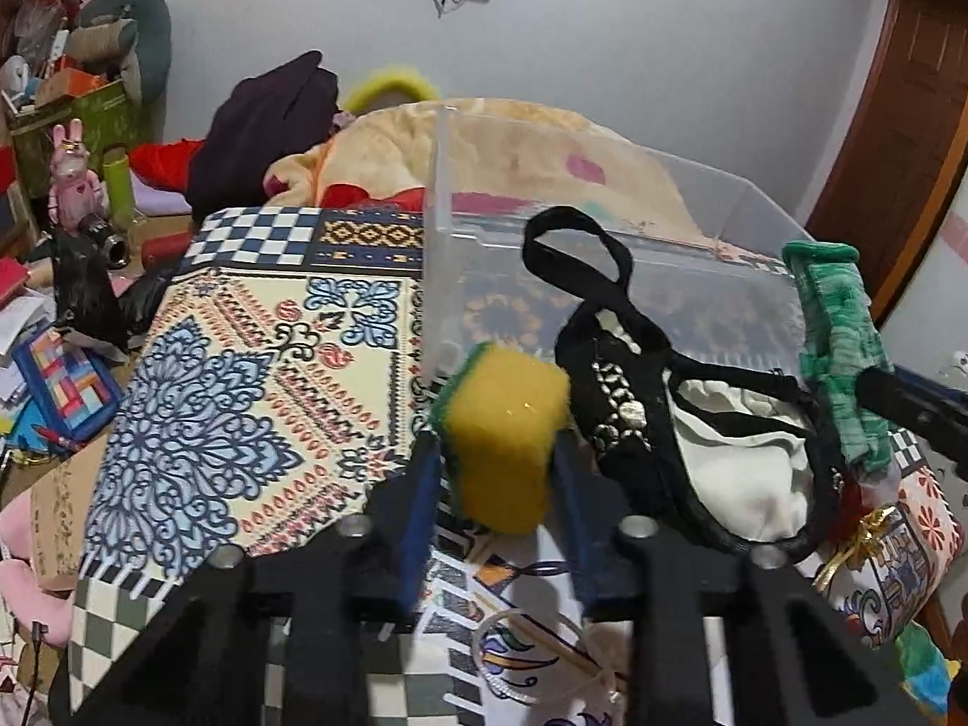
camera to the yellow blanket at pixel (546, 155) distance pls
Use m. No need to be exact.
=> 0.28 m
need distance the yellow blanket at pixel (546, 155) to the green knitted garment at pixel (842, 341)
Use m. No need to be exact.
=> 0.21 m
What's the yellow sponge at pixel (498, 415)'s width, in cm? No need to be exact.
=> 3 cm
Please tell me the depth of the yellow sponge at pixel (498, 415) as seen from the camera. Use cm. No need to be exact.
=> 10 cm
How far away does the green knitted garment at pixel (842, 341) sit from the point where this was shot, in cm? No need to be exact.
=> 14 cm
